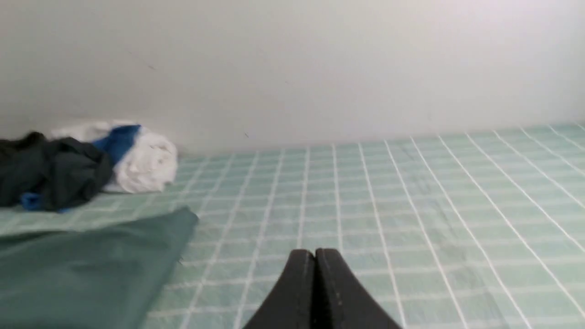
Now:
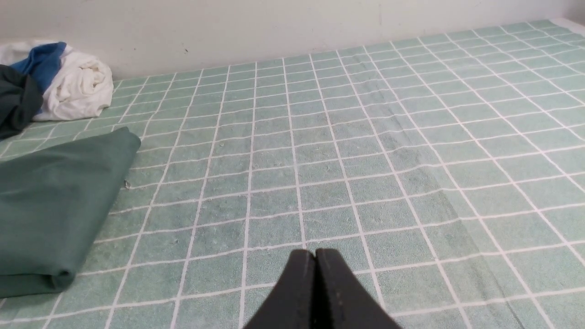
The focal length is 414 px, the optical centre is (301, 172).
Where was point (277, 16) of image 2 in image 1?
[330, 108]
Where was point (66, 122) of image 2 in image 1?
[131, 195]
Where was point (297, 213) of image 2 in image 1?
hidden
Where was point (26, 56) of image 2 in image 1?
[106, 135]
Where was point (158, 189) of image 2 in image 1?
[209, 267]
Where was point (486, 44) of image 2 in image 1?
[536, 142]
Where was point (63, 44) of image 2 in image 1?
[138, 126]
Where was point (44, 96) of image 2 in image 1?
[114, 169]
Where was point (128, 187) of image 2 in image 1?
[182, 262]
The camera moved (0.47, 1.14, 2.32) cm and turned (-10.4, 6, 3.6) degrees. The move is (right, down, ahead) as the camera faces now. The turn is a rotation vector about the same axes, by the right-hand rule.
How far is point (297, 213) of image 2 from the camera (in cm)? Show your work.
Match in image 1: hidden, so can't triangulate
Estimated depth ≈ 36.9 cm
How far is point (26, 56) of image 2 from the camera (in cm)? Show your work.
Match in image 1: (106, 135)
Lens distortion: small
With the camera's turn undone = (106, 135) rotated by (10.4, -6, -3.6) degrees = (38, 68)
Parallax in x = 38 - 26 = 12 px
Pixels from centre = 38 - 301 = -263 px
Depth = (focal length * move right - pixels from centre * move ahead) / parallax = (414 * 0.47 - (-263) * 2.32) / 12 = (194.58 - (-610.16)) / 12 = 804.74 / 12 = 67.1 cm
